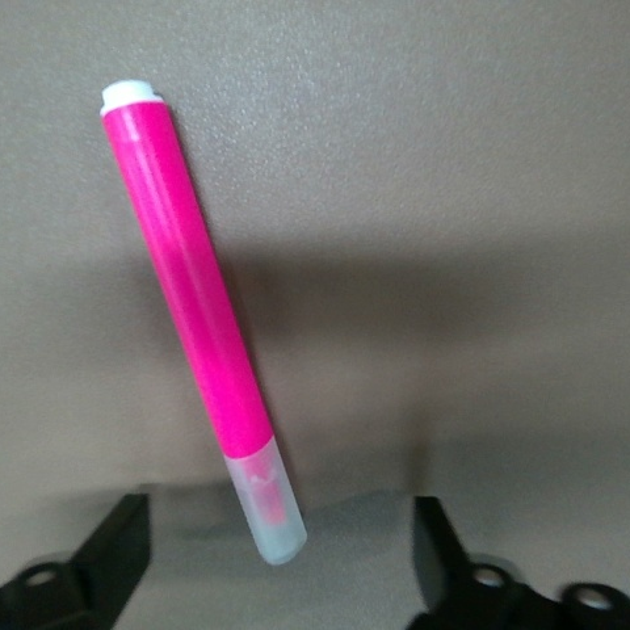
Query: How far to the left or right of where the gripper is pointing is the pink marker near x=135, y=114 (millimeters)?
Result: Should be 31mm to the left.
